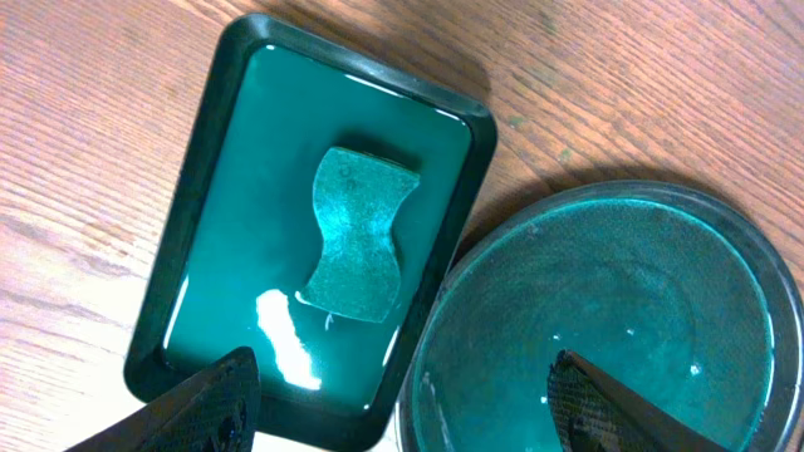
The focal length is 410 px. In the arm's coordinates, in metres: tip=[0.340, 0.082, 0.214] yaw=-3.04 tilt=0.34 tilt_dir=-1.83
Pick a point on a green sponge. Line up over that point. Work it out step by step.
Green sponge: at (364, 183)
Going straight down, the gripper lands at: (367, 236)
Gap right in the image ≈ -0.002 m
Gap up in the image ≈ 0.036 m
Image right, in the arm's axes = (cos(yaw), sin(yaw)) = (cos(-3.04), sin(-3.04)) = (-0.995, -0.101)
Image up, in the arm's axes = (-sin(yaw), cos(yaw)) = (0.101, -0.995)
Move = gap right × image right + gap up × image up = -0.002 × (-0.995, -0.101) + 0.036 × (0.101, -0.995) = (0.006, -0.036) m
Goal = tip + move = (0.340, 0.082) + (0.006, -0.036) = (0.346, 0.046) m
Length of the move = √(0.006² + (-0.036)²) = 0.036 m
Already lined up (within 0.02 m)? 0.036 ≥ 0.02, so no
